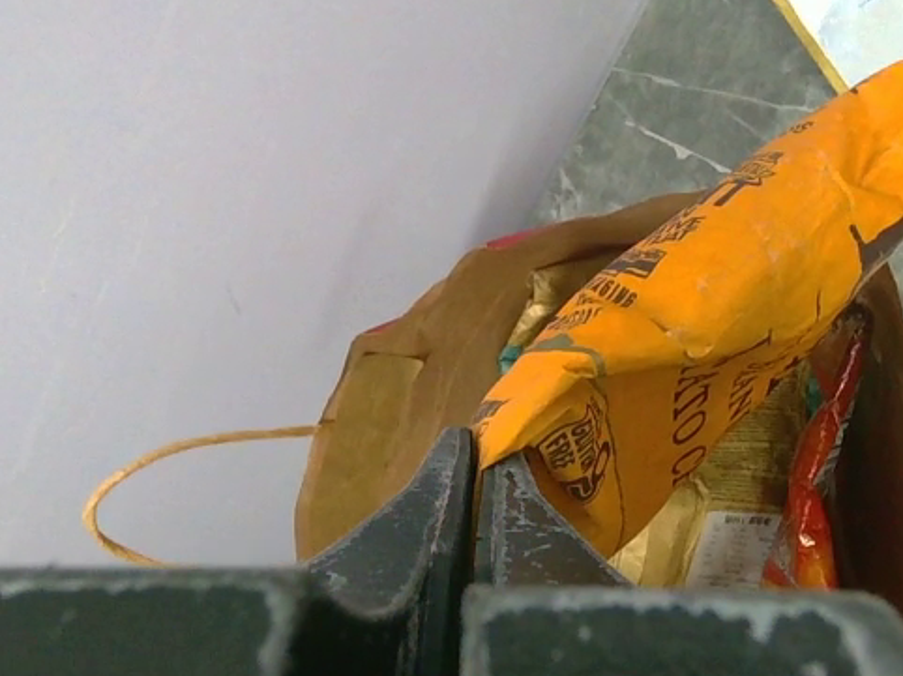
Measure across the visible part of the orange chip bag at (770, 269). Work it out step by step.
Real span: about 3.9 cm
Edges: (699, 202), (829, 324)
Span in pixels = sqrt((829 - 699)^2 + (324 - 202)^2) = 178 px
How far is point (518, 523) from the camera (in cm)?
10.0
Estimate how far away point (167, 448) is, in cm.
48.2
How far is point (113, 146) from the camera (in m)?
0.36
